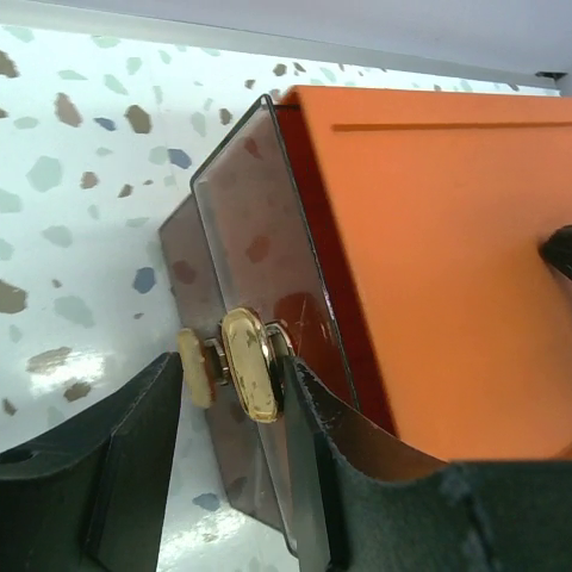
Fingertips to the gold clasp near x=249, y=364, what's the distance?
0.007 meters in a straight line.

